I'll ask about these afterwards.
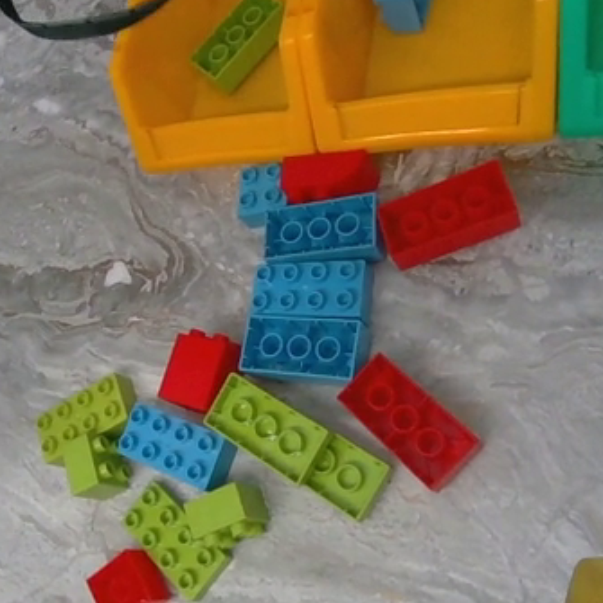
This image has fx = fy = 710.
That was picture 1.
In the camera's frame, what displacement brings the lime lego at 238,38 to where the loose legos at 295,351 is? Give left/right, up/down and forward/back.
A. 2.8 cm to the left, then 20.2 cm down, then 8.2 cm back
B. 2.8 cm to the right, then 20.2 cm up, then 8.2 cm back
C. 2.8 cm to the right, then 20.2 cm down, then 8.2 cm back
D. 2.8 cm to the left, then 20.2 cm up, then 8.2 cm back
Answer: C
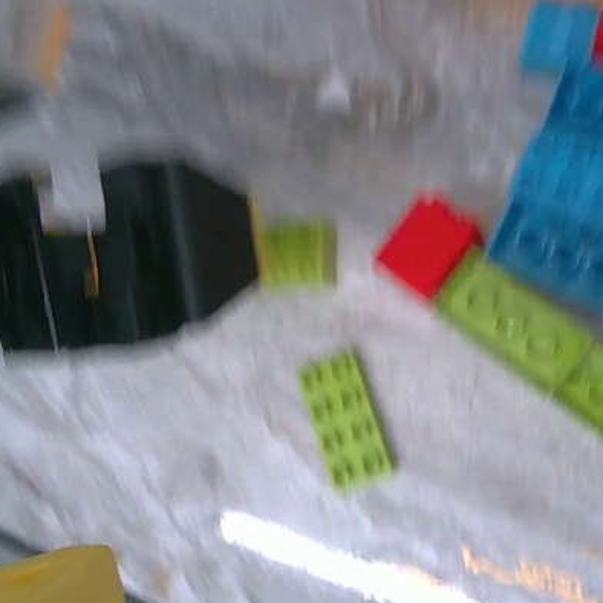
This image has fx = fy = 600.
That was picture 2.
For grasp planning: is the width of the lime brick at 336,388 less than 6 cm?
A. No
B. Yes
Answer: B
